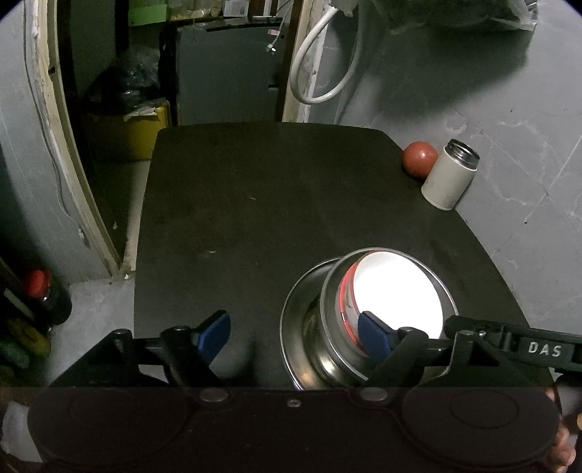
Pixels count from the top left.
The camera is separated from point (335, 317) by 0.177 m.
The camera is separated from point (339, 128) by 0.527 m.
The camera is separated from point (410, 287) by 0.193 m.
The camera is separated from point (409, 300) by 0.187 m.
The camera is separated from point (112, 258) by 0.960 m.
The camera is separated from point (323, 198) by 0.364 m.
